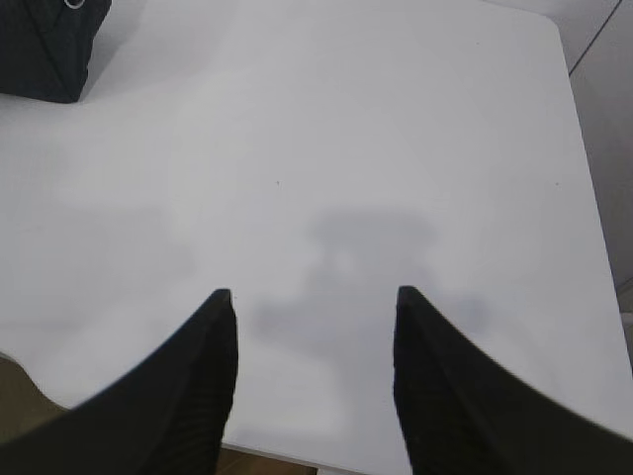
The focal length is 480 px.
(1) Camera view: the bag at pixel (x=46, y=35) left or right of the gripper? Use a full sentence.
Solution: To grasp the bag at pixel (x=46, y=35), the jaws have to slide left.
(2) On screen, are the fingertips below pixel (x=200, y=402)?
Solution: No.
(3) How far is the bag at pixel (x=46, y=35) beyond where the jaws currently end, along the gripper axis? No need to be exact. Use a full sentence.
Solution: The forward distance from the fingertips along the gripper's axis to the bag at pixel (x=46, y=35) is 0.32 m.
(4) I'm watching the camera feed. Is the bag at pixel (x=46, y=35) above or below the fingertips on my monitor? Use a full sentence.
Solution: The bag at pixel (x=46, y=35) appears above the fingertips in the picture.
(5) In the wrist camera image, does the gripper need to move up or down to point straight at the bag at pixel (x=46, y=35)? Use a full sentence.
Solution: Pointing the TCP at the bag at pixel (x=46, y=35) means moving it in the image up.
